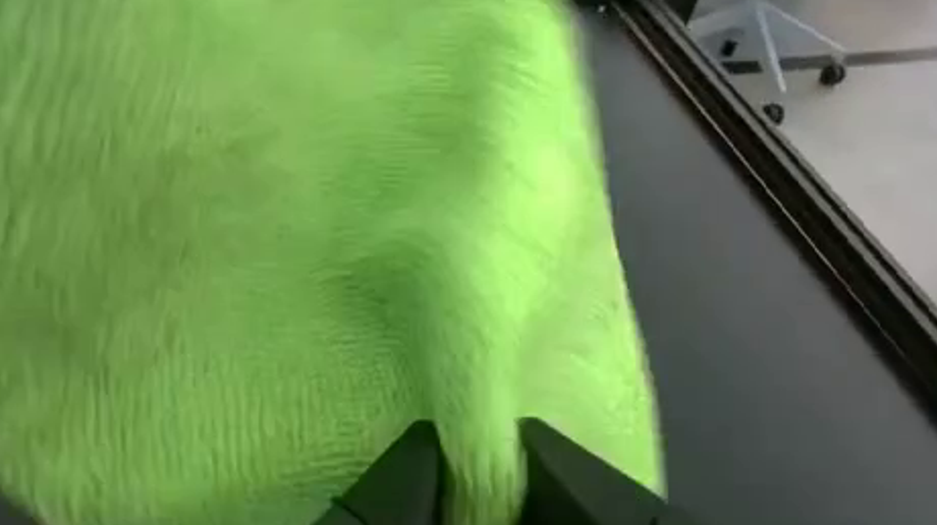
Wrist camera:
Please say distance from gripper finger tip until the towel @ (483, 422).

0.8 in

